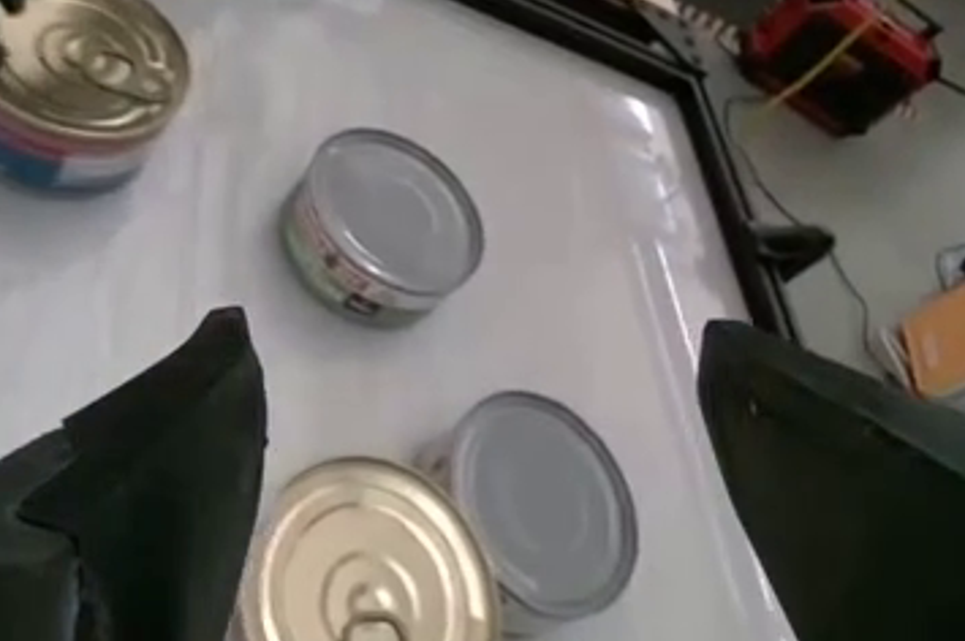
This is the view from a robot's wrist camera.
For the grey-lidded tin seen at (384, 226), is its width over 4 cm? Answer: Yes
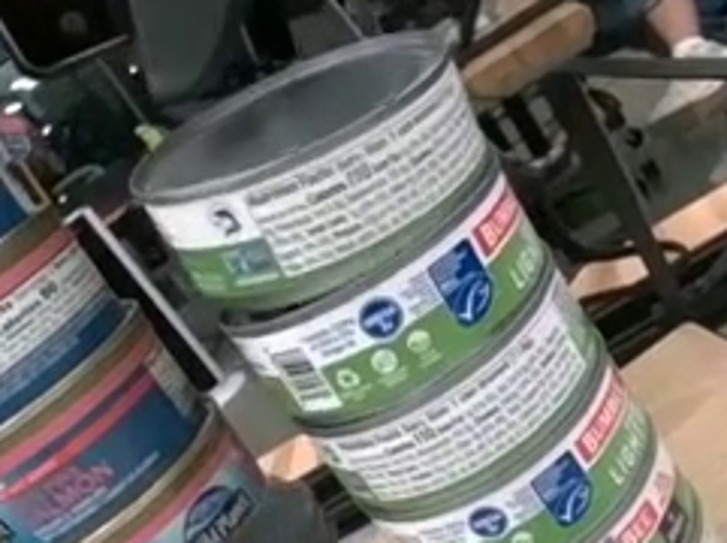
For the top tin seen at (306, 176), is its width over 5.7 cm? Answer: Yes
